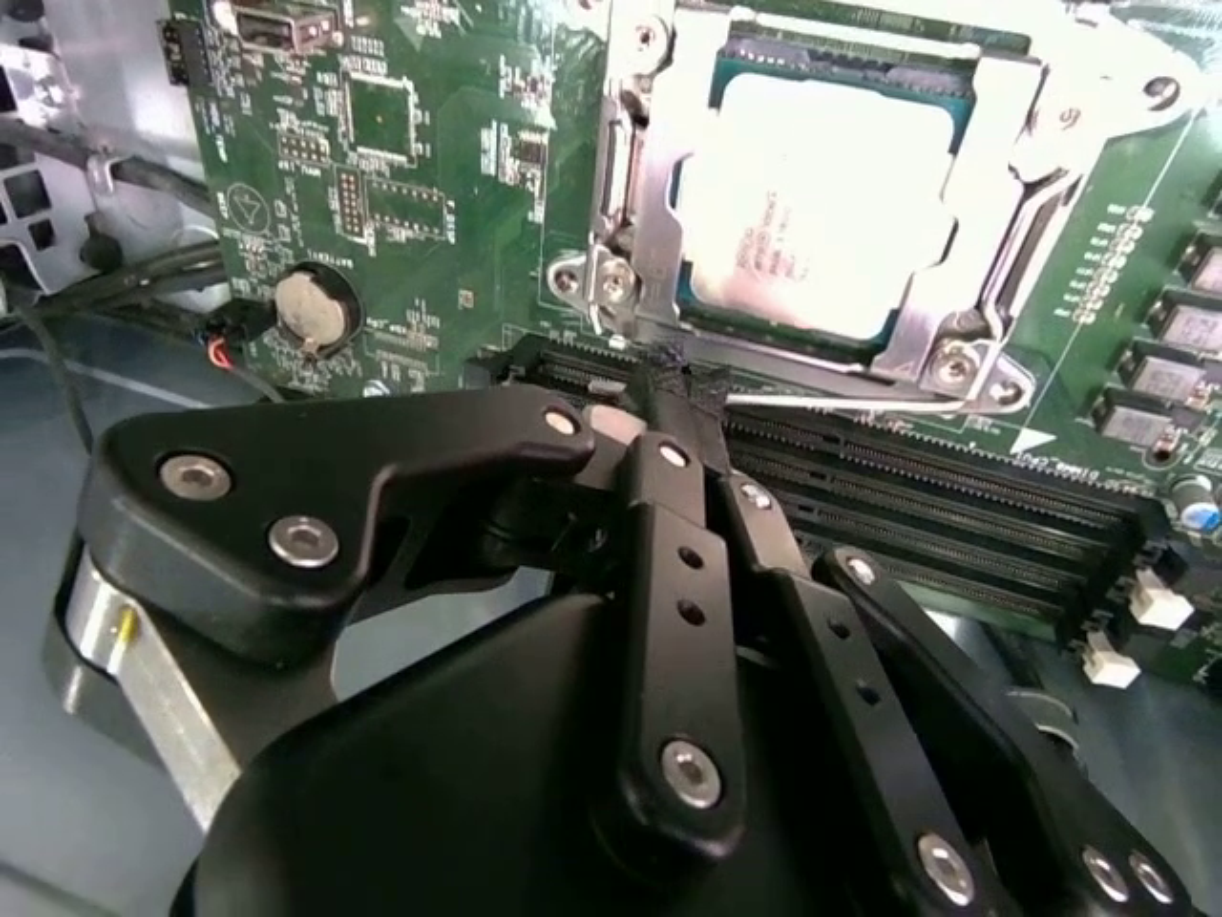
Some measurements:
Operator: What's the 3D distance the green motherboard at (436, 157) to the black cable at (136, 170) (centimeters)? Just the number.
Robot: 10.5
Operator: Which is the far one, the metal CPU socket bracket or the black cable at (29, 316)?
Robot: black cable
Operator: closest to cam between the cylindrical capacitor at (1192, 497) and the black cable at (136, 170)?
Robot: cylindrical capacitor
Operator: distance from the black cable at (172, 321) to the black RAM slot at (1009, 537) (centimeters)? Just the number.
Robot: 24.6
